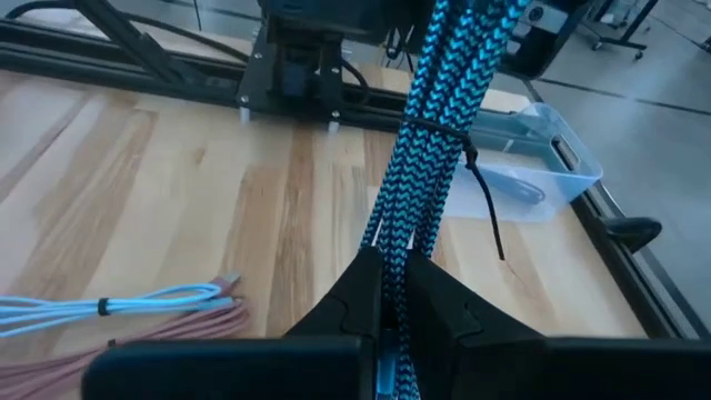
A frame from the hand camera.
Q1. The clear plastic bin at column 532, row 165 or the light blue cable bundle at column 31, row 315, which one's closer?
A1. the light blue cable bundle

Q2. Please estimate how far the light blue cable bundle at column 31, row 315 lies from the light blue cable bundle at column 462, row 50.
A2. 286 mm

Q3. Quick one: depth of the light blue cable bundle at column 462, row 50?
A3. 89 mm

